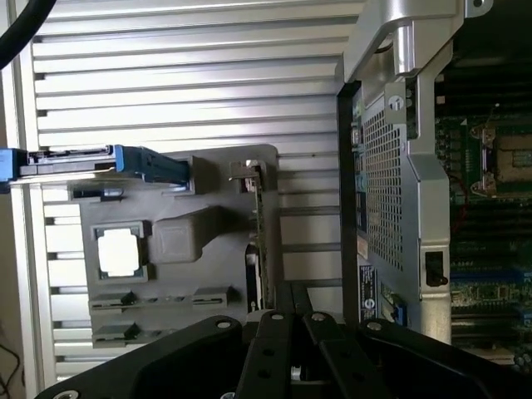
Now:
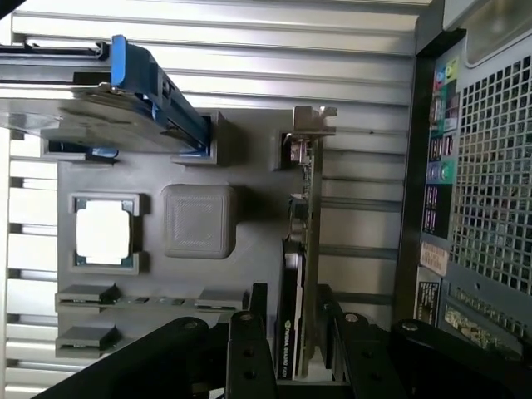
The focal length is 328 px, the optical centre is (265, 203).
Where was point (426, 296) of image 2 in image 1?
[366, 276]
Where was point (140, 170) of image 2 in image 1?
[141, 203]
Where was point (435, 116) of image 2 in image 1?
[353, 141]
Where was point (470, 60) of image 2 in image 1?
[366, 103]
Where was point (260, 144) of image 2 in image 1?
[229, 173]
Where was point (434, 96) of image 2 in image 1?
[352, 125]
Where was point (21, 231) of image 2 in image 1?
[56, 258]
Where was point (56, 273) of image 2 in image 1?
[86, 286]
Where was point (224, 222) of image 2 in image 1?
[191, 239]
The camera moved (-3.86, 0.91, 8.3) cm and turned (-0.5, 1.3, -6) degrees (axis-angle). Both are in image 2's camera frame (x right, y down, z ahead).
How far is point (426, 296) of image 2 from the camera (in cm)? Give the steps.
Match in image 1: (366, 276)
Lens distortion: small
Corrected for the turn = (366, 276) rotated by (0.5, -1.3, 6) degrees = (350, 282)
Shift in x = 350 − 426 = -76 px
Pixels from centre = 350 − 265 = 85 px
Depth = (focal length × move right − pixels from centre × move ahead) / shift = (328 × (-3.86) − 85 × 8.3) / (-76) = (-1266.08 − 705.5) / (-76) = -1971.58 / (-76) = 25.9 cm
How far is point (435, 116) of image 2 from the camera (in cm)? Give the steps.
Match in image 1: (353, 141)
Lens distortion: small
Corrected for the turn = (353, 141) rotated by (0.5, -1.3, 6) degrees = (351, 148)
Shift in x = 351 − 435 = -84 px
Pixels from centre = 351 − 265 = 86 px
Depth = (focal length × move right − pixels from centre × move ahead) / shift = (328 × (-3.86) − 86 × 8.3) / (-84) = (-1266.08 − 713.8) / (-84) = -1979.88 / (-84) = 23.6 cm
